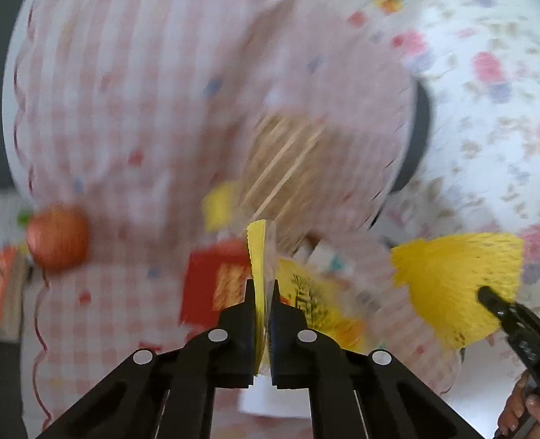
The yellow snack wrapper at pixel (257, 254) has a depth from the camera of 11 cm.
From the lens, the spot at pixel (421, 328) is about 30 cm away.
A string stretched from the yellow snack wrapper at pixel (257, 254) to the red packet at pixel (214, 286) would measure 11 cm.
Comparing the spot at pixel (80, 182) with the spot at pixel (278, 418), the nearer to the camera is the spot at pixel (278, 418).
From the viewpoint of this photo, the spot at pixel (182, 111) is 19 cm away.
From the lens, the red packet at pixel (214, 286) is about 21 cm away.
